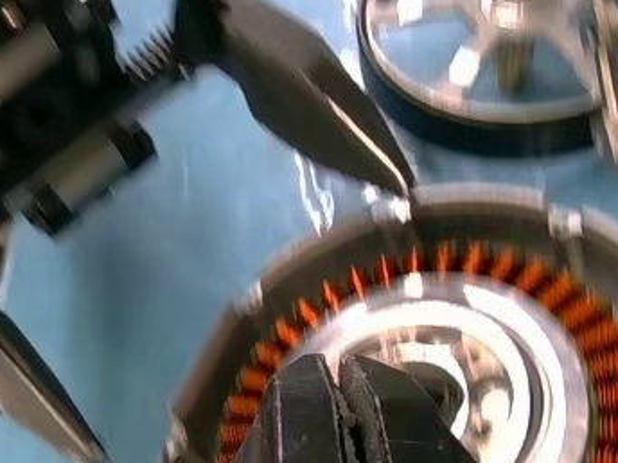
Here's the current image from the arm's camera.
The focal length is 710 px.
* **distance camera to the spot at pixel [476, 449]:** 12 cm
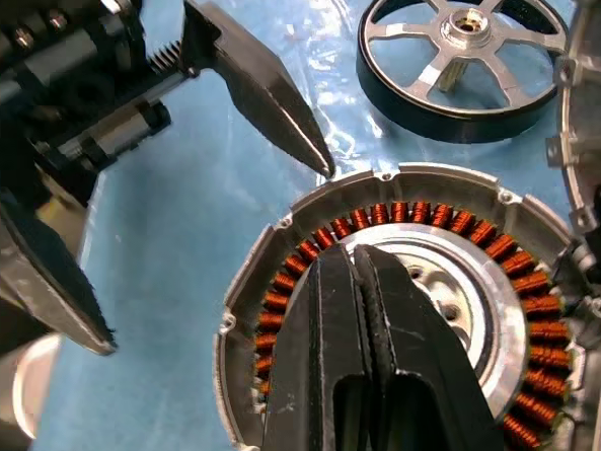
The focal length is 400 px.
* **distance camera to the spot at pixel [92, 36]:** 11 cm
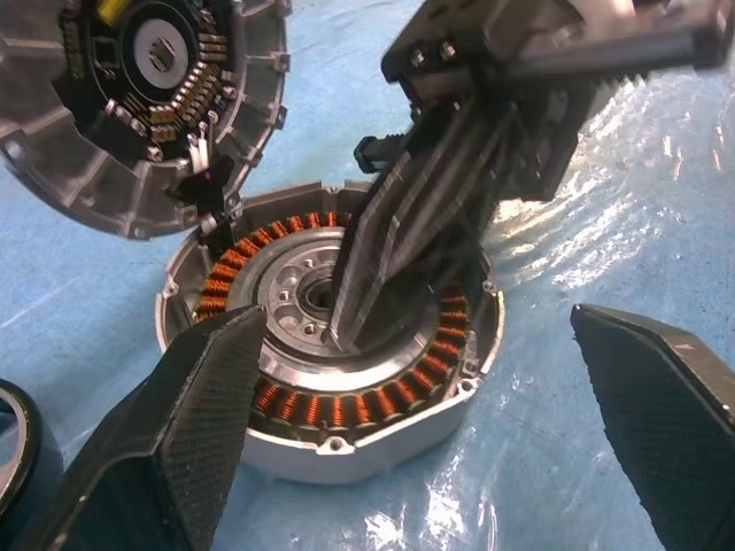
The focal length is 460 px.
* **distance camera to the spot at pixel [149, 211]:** 11 cm
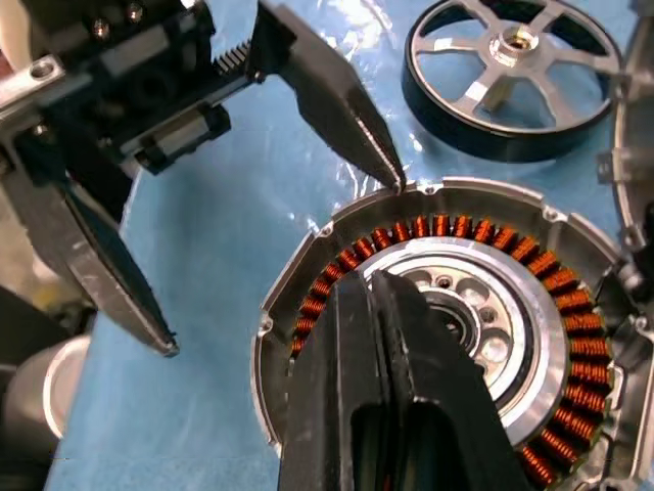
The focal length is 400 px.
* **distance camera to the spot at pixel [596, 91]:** 18 cm
